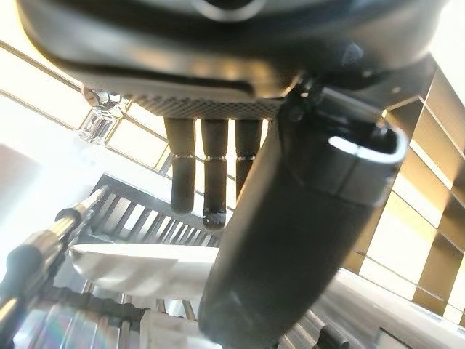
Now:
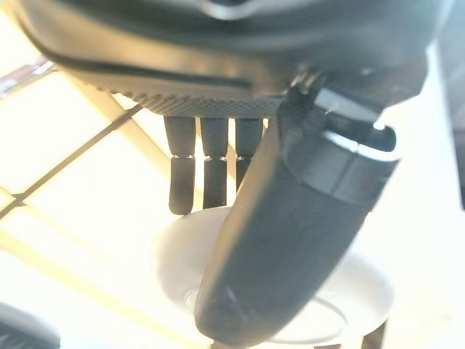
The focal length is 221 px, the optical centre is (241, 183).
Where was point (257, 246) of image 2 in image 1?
moved
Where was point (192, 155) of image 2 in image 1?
moved
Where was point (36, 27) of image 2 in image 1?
on the gripper
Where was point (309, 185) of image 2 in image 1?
moved
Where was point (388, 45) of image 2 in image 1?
on the gripper
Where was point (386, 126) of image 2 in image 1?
on the gripper
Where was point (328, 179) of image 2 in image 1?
moved
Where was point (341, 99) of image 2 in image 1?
moved
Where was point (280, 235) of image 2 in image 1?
moved
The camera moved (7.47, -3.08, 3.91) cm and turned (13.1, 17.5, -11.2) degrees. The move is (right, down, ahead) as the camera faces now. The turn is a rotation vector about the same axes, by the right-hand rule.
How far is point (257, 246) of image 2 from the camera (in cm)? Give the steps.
Match in image 1: it moved, so can't triangulate
Depth ≈ 6.7 cm
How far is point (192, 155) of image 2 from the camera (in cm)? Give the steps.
Match in image 1: it moved, so can't triangulate
Depth ≈ 12.7 cm
